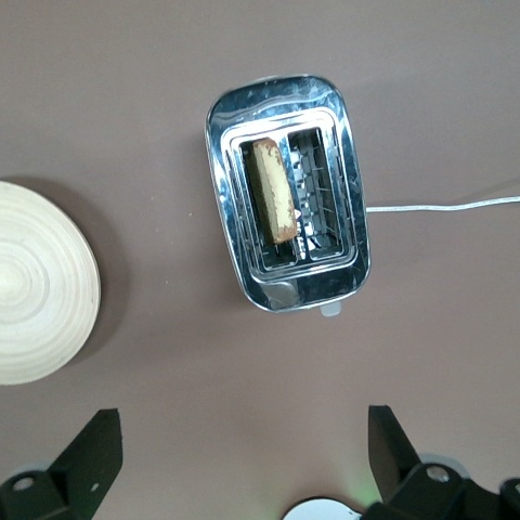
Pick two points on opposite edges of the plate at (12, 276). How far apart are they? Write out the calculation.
True size ≈ 30.5 cm
Opposite edges: (11, 184), (11, 384)
Apparent size = 384 − 184 = 200 px
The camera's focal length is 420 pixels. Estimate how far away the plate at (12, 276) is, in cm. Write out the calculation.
Depth = focal length × true size ÷ apparent size = 420 × 30.5 ÷ 200 = 64.0 cm
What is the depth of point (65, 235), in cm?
60.1
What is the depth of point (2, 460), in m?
0.686
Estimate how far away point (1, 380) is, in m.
0.639
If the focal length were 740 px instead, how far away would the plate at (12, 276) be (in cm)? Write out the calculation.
Depth = focal length × true size ÷ apparent size = 740 × 30.5 ÷ 200 = 112.8 cm
